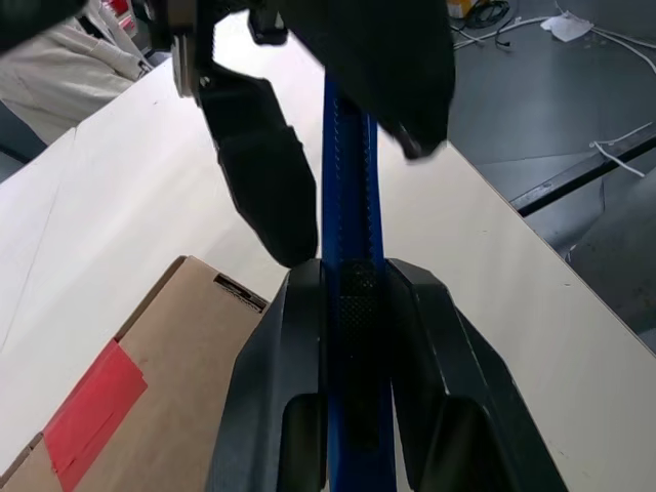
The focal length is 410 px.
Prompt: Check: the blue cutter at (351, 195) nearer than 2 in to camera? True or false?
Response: False.

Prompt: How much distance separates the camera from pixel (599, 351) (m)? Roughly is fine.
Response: About 0.15 m.

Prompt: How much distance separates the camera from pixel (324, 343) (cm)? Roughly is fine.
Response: 6 cm, roughly.

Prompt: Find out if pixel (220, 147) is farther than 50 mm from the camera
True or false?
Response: True.

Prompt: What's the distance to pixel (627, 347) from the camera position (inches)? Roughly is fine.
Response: Estimated at 6 in.

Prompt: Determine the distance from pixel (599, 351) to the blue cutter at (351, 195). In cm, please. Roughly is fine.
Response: Around 12 cm.

